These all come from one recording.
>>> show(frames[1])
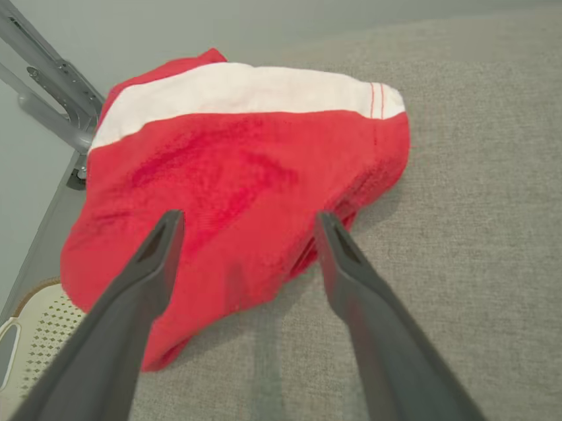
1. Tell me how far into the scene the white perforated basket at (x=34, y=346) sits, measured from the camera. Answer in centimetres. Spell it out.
Fifty-one centimetres.
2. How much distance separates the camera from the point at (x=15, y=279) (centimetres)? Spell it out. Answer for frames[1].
Fifty-eight centimetres.
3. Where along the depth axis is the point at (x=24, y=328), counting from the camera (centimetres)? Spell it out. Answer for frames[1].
Forty-nine centimetres.
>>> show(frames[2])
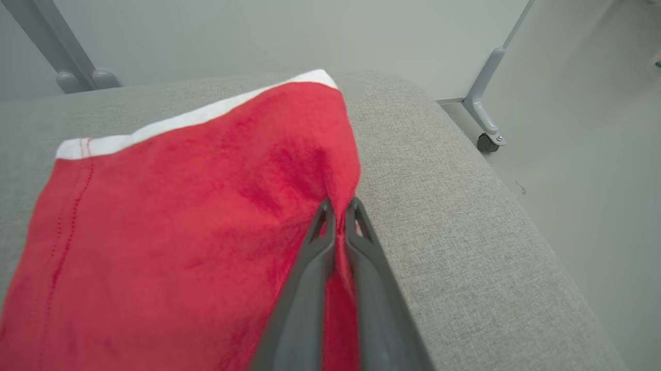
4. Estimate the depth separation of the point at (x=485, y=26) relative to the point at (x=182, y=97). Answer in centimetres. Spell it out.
Thirty-eight centimetres.
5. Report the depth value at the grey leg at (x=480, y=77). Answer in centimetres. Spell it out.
Seventy-seven centimetres.
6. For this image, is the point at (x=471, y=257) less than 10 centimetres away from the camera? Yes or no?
No.
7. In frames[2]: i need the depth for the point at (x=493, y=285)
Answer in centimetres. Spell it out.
Eighteen centimetres.
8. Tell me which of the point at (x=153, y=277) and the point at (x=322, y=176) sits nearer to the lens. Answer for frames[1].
The point at (x=153, y=277).
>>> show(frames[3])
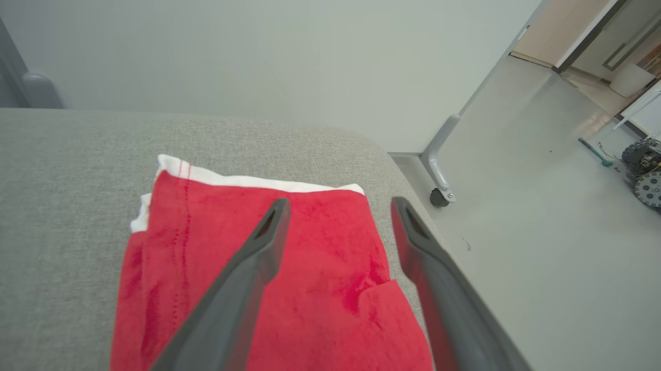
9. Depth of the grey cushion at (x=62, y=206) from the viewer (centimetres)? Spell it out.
Sixteen centimetres.
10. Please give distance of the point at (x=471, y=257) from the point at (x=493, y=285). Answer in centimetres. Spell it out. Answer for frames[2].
Two centimetres.
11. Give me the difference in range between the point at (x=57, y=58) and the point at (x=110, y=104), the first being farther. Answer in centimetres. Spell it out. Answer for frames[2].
Twenty centimetres.
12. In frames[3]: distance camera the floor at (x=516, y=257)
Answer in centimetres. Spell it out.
Eighty-six centimetres.
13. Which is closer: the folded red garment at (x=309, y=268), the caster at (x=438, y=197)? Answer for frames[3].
The folded red garment.
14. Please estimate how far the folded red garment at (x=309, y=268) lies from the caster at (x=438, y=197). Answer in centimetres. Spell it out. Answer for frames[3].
Eighty-two centimetres.
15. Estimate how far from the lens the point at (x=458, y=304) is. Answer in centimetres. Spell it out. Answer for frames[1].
Seventeen centimetres.
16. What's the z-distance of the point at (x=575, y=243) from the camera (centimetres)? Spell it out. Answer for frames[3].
One hundred one centimetres.
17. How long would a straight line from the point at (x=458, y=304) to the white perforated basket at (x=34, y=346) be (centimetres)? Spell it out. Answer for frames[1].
Sixty-four centimetres.
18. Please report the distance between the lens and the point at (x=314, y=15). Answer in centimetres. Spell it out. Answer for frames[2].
Fifty-one centimetres.
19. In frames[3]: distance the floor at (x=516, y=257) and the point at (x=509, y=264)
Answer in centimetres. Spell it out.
Six centimetres.
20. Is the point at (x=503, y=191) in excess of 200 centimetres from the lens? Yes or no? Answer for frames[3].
No.
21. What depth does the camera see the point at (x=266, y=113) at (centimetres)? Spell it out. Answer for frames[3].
Fifty-eight centimetres.
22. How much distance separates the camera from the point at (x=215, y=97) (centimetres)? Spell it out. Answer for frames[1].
Twenty-one centimetres.
